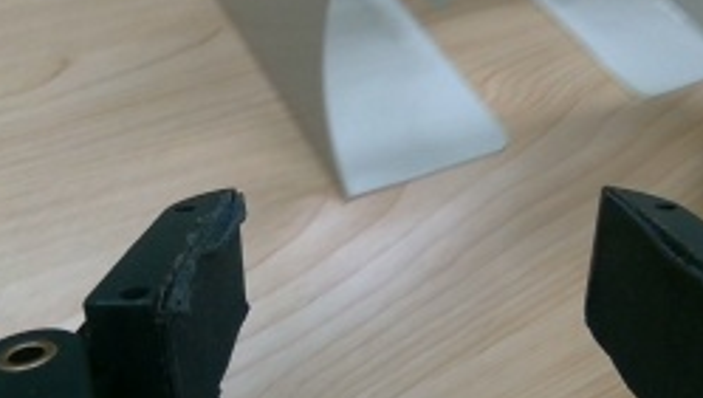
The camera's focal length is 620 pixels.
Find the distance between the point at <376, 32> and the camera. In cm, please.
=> 29.8 cm
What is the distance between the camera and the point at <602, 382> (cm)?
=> 20.3 cm
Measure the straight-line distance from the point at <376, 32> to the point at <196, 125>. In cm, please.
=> 10.4 cm
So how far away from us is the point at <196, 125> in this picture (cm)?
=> 24.4 cm
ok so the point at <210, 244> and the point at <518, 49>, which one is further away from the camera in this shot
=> the point at <518, 49>
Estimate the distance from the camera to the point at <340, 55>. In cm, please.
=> 28.3 cm
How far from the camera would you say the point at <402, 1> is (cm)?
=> 31.8 cm
